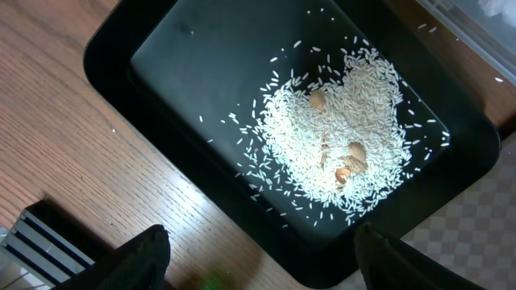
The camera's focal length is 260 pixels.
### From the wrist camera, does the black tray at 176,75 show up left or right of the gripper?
left

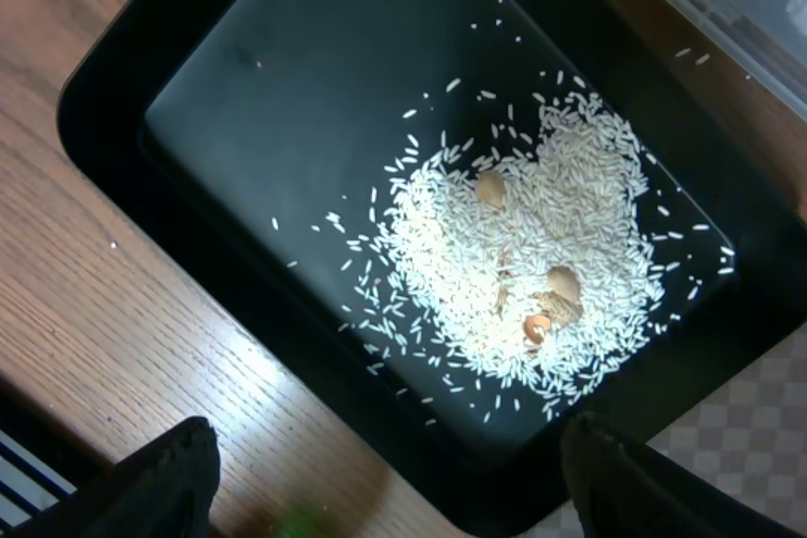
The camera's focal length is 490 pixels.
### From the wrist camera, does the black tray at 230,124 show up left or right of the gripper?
left

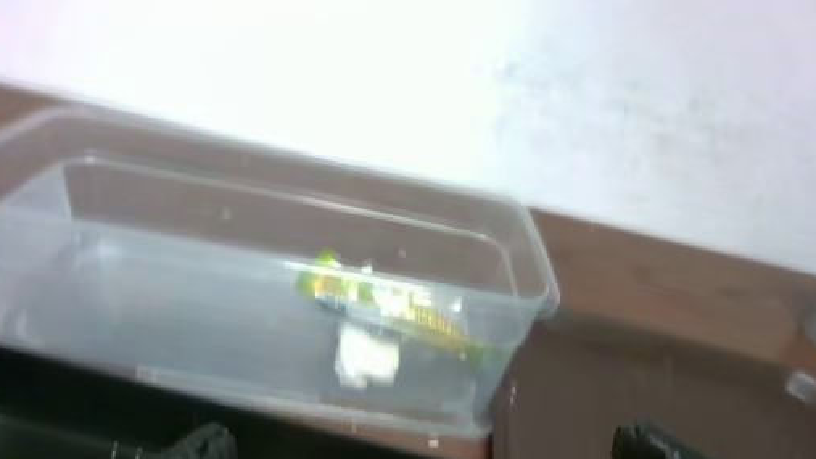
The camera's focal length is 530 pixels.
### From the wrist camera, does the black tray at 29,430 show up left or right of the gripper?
left

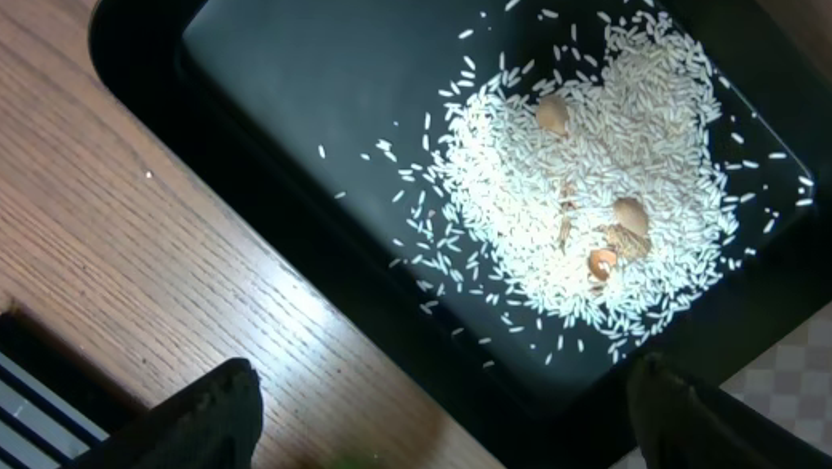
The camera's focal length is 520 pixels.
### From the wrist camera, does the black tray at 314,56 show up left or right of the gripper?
left

